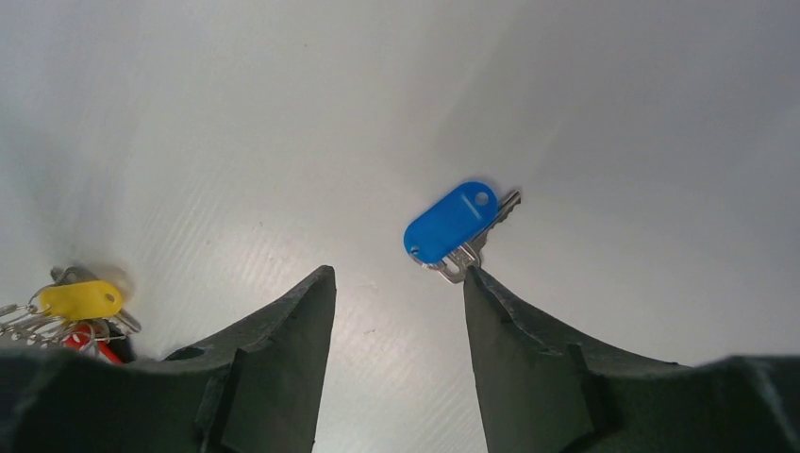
Input: Is 'go right' good advice for getting the gripper to the yellow-headed key located at [87, 299], judging by the camera view?
Output: No
Input: If this photo were turned upside down, which would then appear higher in it: the separate blue key located at [459, 216] or the yellow-headed key located at [87, 299]?
Output: The yellow-headed key
Input: To correct an aim that landed on the separate blue key located at [459, 216] when the yellow-headed key located at [87, 299] was the target, which way in the image should it move, left or right?
Output: Left
